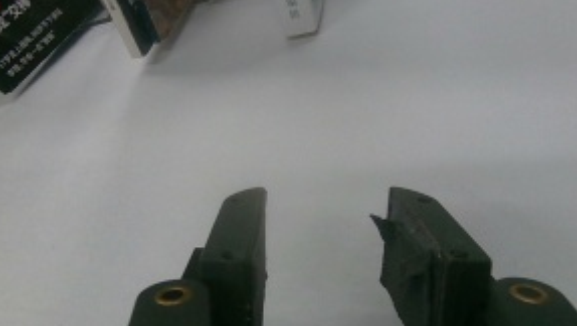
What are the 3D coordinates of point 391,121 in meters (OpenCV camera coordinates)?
(0.040, -0.016, 0.175)

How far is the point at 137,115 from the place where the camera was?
23.2 centimetres

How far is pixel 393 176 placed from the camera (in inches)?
6.18

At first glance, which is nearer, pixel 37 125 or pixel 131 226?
pixel 131 226

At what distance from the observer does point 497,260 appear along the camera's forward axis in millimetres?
126

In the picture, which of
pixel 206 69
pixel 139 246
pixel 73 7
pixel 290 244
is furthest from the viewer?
pixel 73 7

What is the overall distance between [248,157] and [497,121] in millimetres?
97

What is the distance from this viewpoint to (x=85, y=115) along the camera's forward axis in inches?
9.78

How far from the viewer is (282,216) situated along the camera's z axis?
160 millimetres

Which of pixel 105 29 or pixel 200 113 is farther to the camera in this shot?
pixel 105 29

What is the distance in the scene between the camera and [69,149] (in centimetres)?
23.1

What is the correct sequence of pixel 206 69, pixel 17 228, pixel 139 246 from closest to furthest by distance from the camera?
pixel 139 246
pixel 17 228
pixel 206 69

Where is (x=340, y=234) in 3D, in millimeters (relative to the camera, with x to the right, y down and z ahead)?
(18, 24, 148)

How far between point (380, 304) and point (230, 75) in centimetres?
14.6

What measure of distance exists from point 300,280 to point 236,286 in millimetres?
73

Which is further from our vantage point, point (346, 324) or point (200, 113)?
point (200, 113)

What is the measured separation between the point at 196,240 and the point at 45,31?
0.21m

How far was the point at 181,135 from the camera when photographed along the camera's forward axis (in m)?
0.21

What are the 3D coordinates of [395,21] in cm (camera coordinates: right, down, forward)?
(5.2, -6.9, 21.8)

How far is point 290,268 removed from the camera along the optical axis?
145 millimetres

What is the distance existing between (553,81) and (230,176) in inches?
5.06

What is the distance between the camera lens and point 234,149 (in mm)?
191
